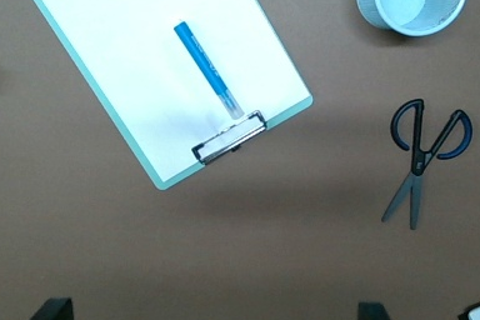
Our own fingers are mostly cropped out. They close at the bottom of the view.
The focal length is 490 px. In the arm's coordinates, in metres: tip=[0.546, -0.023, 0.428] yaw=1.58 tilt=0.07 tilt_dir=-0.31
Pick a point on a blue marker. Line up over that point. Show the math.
Blue marker: pixel (183, 30)
Where the gripper would land: (246, 124)
Error right in the image ≈ -0.070 m
Error up in the image ≈ 0.111 m
Image right, in the arm's axes = (cos(yaw), sin(yaw)) = (cos(1.58), sin(1.58)) = (-0.009, 1.000)
Image up, in the arm's axes = (-sin(yaw), cos(yaw)) = (-1.000, -0.009)
Move = error right × image right + error up × image up = -0.070 × (-0.009, 1.000) + 0.111 × (-1.000, -0.009) = (-0.110, -0.071) m
Target = tip + move = (0.546, -0.023) + (-0.110, -0.071) = (0.436, -0.094) m
Length of the move = √((-0.110)² + (-0.071)²) = 0.131 m
Lined up already (within 0.02 m)? 0.131 ≥ 0.02, so no
